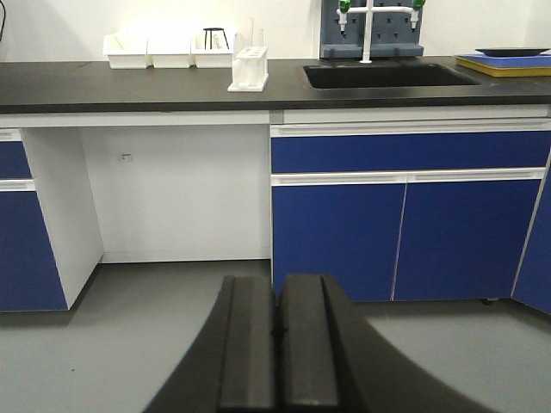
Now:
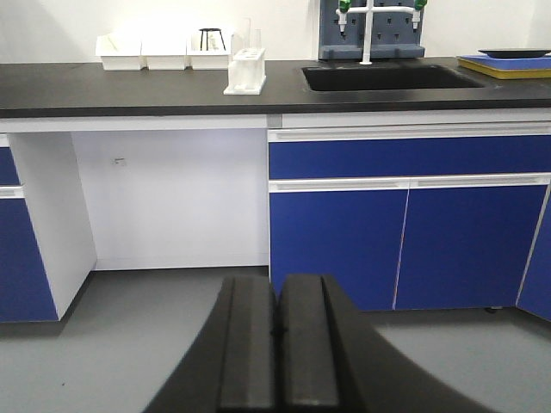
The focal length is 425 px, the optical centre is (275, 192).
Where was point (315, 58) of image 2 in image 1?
[316, 56]
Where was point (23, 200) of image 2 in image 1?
[35, 192]
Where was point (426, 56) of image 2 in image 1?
[425, 55]
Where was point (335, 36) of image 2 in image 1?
[335, 35]
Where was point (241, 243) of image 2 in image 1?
[244, 237]
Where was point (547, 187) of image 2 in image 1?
[540, 181]
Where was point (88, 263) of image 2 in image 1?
[95, 256]
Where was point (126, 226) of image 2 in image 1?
[132, 220]
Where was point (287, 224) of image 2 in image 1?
[289, 216]
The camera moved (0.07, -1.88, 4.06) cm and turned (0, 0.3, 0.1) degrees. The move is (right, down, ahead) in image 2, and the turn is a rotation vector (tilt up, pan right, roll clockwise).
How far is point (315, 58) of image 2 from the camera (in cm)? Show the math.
In image 1: (316, 56)
Lens distortion: small
Corrected for the turn = (316, 56) rotated by (0, -0.3, -0.1) degrees = (314, 56)
Disparity in y = 56 − 58 = -2 px, too small to triangulate
Estimated depth ≈ 171.0 cm
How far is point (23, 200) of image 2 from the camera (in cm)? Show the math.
In image 1: (35, 192)
Lens distortion: small
Corrected for the turn = (35, 192) rotated by (0, -0.3, -0.1) degrees = (32, 192)
Disparity in x = 32 − 23 = 9 px, too small to triangulate
Estimated depth ≈ 117.4 cm
